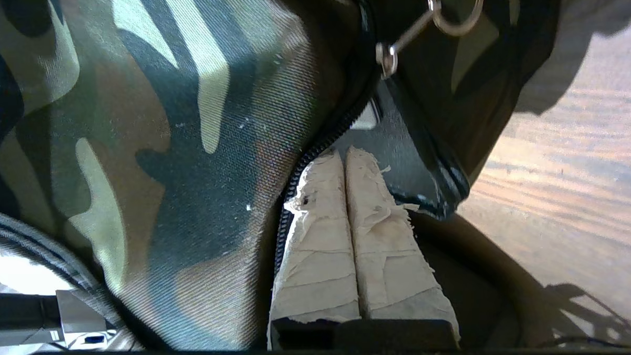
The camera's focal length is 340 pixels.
> Estimate how far from the lens the spot at pixel <607, 216> is.
33.9 centimeters.
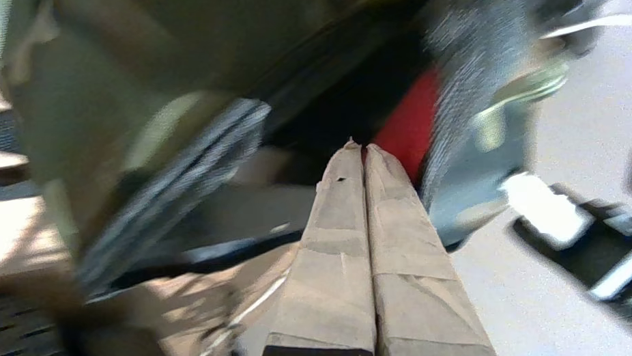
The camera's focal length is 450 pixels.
> Estimate how far from the lens the spot at pixel <37, 52> is.
21.2 centimeters.
